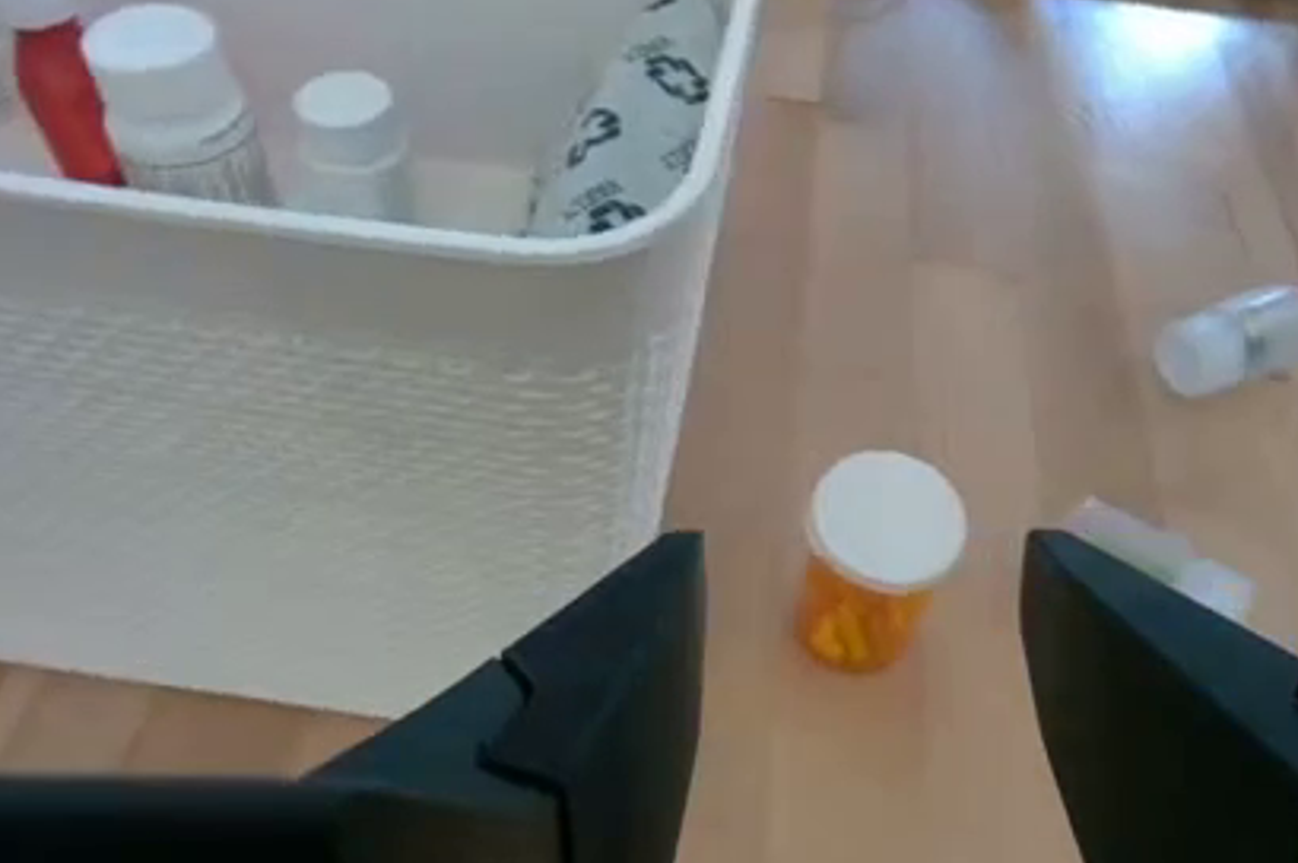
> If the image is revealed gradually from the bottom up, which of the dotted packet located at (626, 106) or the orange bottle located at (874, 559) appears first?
The orange bottle.
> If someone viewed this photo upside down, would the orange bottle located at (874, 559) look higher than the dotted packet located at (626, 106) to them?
Yes.
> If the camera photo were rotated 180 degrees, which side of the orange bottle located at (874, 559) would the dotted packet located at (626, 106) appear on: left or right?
Right.
